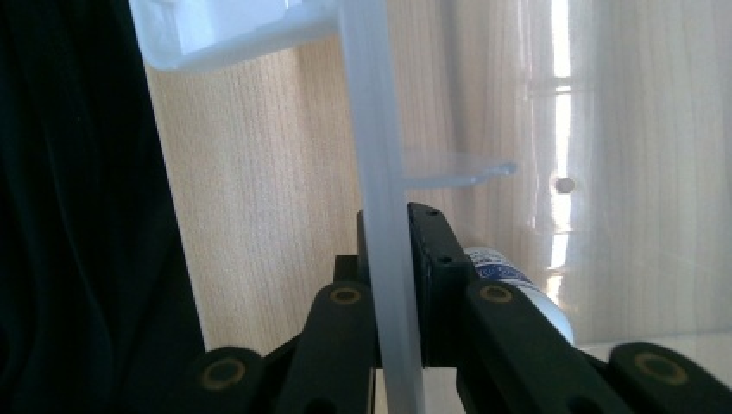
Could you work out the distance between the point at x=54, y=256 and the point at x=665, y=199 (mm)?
~266 mm

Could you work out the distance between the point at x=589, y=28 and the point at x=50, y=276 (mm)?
~251 mm

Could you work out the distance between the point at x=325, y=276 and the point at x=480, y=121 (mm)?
~88 mm

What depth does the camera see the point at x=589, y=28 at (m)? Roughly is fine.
~0.14 m

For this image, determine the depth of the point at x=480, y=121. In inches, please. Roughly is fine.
~6 in

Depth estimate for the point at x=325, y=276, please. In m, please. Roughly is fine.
~0.16 m

